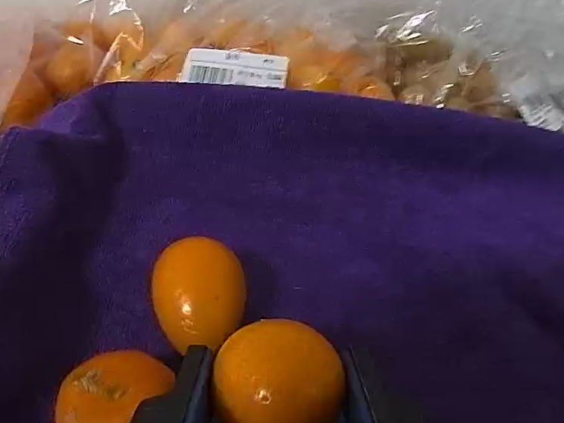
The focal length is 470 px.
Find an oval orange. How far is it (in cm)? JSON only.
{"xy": [198, 292], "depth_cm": 14.4}
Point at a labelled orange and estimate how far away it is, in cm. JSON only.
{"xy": [105, 396], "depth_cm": 11.5}
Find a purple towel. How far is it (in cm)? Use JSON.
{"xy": [436, 230], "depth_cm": 19.9}
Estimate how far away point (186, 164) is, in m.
0.208
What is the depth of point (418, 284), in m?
0.180
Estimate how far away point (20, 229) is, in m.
0.147
